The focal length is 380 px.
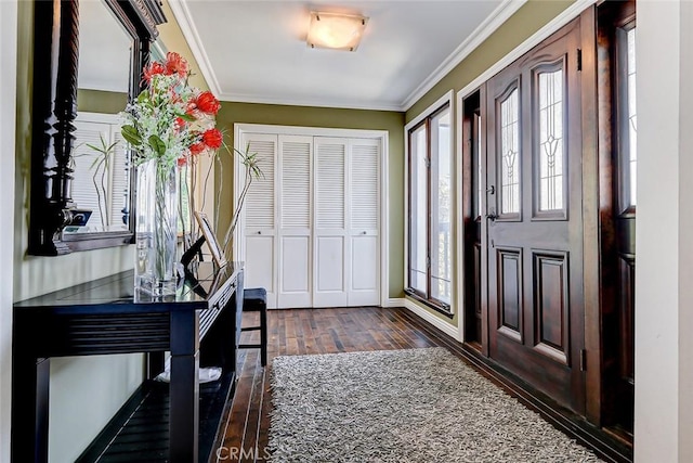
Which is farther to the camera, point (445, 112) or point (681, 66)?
point (445, 112)

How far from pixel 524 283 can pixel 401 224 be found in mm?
2580

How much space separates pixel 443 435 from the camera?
1.84 m

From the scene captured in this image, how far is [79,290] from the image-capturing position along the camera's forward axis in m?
1.34

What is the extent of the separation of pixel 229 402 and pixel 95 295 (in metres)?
1.25

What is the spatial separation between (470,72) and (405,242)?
2.25 metres

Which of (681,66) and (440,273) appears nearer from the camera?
(681,66)

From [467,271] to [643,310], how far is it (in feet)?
6.77

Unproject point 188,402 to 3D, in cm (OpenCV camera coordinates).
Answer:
(-47, 51, 114)

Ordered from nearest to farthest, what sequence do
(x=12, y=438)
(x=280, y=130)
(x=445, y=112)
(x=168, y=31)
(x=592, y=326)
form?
(x=12, y=438)
(x=592, y=326)
(x=168, y=31)
(x=445, y=112)
(x=280, y=130)

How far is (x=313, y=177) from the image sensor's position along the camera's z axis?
480cm

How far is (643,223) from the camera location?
1.34m

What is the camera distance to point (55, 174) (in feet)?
4.05

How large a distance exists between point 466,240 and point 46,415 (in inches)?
119

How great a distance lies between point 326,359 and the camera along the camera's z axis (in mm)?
2893

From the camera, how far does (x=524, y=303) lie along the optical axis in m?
2.50

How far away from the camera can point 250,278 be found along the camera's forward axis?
4.69m

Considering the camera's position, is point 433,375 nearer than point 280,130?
Yes

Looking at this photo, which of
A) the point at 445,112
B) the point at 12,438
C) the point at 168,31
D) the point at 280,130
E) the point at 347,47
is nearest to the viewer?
the point at 12,438

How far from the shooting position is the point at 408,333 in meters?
3.69

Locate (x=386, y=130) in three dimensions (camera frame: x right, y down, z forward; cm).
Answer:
(51, -131, 496)

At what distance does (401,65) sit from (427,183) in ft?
4.36

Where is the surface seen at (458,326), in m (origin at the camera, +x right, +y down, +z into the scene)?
(1.01, 0.86, 3.46)
